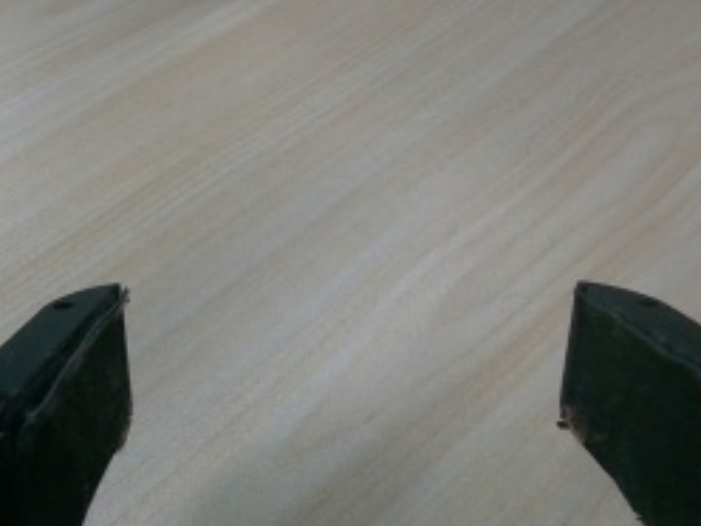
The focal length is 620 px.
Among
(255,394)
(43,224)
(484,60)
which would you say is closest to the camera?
(255,394)

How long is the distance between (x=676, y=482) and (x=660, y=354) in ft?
0.049

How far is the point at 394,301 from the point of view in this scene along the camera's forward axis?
15.5cm

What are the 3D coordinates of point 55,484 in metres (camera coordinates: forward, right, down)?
(0.068, -0.035, 0.026)

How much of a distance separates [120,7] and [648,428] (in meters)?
0.214

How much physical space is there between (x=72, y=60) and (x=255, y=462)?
0.148m

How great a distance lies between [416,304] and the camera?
0.155 metres

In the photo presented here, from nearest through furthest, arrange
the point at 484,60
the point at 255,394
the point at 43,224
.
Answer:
the point at 255,394, the point at 43,224, the point at 484,60

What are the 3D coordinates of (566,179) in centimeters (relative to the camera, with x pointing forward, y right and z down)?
(18.1, 6.1, -2.4)

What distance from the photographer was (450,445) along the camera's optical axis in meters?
0.136

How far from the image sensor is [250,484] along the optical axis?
0.128 meters

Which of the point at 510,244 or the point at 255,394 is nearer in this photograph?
the point at 255,394

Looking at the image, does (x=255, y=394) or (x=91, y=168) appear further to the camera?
(x=91, y=168)

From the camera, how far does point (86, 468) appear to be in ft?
0.256

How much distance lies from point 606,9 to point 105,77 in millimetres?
176

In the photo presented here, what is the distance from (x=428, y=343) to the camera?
0.149 meters

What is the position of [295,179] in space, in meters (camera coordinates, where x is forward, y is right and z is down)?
(0.175, -0.016, -0.024)

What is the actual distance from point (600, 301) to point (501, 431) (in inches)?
2.28

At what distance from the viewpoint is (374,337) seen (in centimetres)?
14.9

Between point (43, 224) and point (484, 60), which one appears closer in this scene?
point (43, 224)

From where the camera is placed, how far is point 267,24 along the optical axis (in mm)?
213

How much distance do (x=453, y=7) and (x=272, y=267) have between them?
0.415 feet

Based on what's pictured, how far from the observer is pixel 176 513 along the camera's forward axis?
123mm
